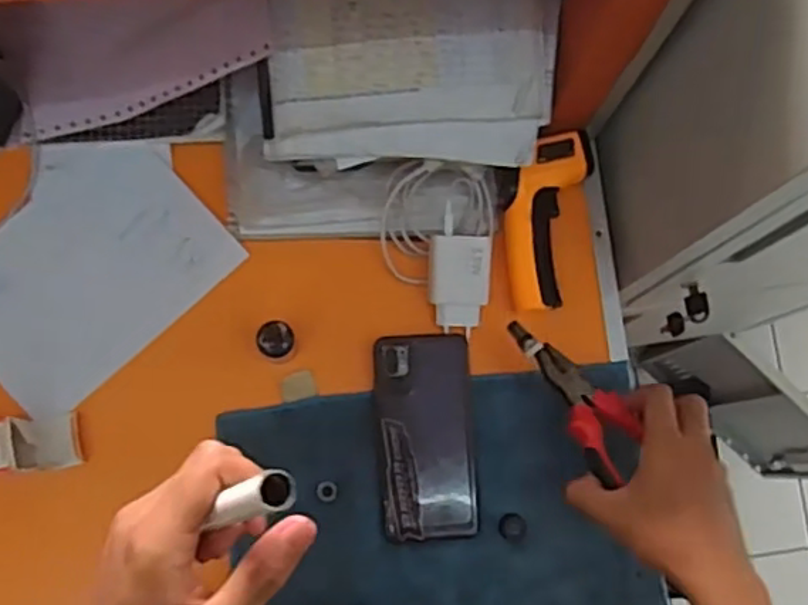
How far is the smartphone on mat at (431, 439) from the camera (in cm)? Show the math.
Endpoints: (416, 335), (429, 541)
True size: about 16.5 cm
Apparent size = sqrt((429 - 416)^2 + (541 - 335)^2) = 206 px
Focal length: about 810 px
Depth = focal length * true size / apparent size = 810 * 16.5 / 206 = 64.9 cm
